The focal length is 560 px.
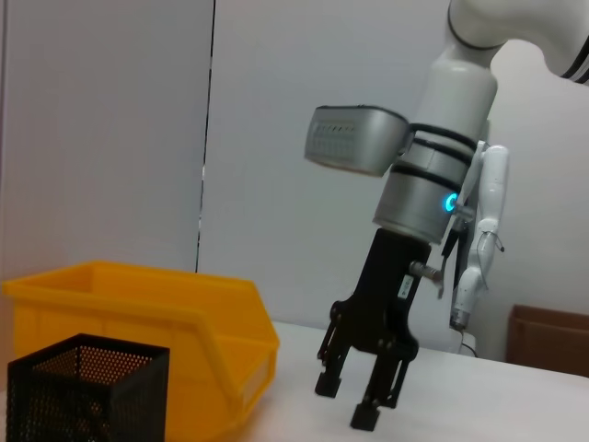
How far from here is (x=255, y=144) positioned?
868mm

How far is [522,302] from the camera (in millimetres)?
2720

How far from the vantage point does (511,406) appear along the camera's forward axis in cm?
61.4

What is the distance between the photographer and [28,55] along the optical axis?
53.0 centimetres

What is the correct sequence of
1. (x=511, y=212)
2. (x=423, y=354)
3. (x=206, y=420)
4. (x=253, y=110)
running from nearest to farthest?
(x=206, y=420), (x=423, y=354), (x=253, y=110), (x=511, y=212)

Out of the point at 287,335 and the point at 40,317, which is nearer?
the point at 40,317

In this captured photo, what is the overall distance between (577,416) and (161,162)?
1.931ft

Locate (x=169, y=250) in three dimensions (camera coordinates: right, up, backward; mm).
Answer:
(-175, -40, -828)

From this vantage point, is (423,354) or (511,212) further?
(511,212)

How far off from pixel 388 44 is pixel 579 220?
7.249 feet

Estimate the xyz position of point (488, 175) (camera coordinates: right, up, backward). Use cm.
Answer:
(79.8, 19.3, -225.3)

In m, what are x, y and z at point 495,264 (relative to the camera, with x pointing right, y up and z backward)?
(1.006, -0.199, -2.742)

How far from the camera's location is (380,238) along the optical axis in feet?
1.515

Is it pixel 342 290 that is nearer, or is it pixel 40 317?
pixel 40 317

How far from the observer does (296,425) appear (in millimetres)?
523

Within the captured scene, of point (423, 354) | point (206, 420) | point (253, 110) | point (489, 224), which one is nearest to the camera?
point (206, 420)

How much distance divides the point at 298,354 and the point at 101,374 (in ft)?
1.198

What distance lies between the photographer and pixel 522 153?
2658 millimetres

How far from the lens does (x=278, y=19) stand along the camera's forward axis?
841 mm

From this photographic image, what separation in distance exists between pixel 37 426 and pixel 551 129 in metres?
2.719

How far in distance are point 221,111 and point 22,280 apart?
46.4cm

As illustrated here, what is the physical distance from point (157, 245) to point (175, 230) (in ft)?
0.161

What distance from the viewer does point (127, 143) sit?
695 millimetres
